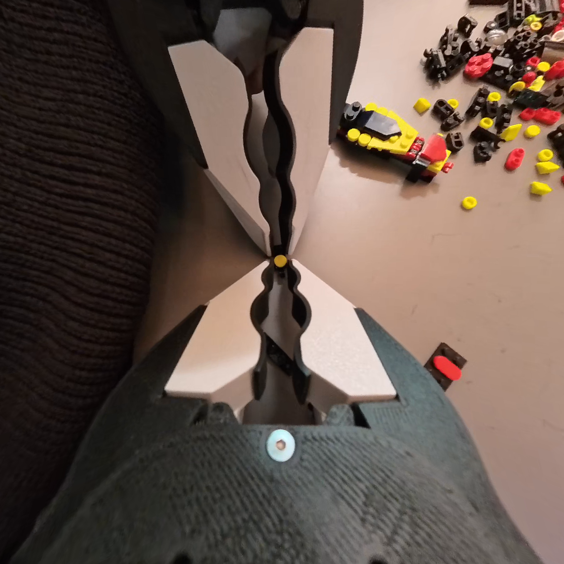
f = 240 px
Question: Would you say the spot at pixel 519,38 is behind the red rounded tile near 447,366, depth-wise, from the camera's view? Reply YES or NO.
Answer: YES.

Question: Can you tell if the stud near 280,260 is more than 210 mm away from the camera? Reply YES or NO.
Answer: NO.

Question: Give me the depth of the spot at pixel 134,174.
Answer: 113 mm.

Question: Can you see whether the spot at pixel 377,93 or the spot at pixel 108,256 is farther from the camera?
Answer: The spot at pixel 377,93.

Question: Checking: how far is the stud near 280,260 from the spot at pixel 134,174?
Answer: 87 mm.

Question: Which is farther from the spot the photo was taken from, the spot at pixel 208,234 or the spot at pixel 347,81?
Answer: The spot at pixel 208,234.

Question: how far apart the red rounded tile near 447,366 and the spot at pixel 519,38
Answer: 245 mm.

